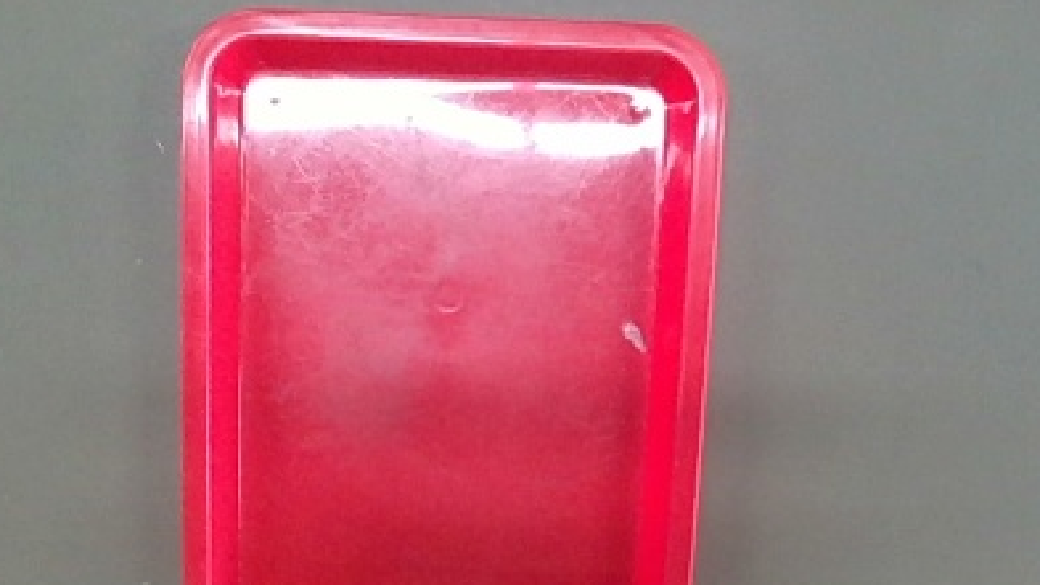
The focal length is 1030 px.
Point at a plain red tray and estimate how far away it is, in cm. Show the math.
Location: (451, 218)
Edges: (183, 334), (704, 352)
Span in the image = √((704 − 183)² + (352 − 334)²) = 521 px
Actual span ≈ 26.3 cm
Distance from the camera = focal length × actual span ÷ span in the image = 1030 × 26.3 ÷ 521 = 52.0 cm
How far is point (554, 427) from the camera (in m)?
0.551
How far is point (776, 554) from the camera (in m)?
0.562
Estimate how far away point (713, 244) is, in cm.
51.2
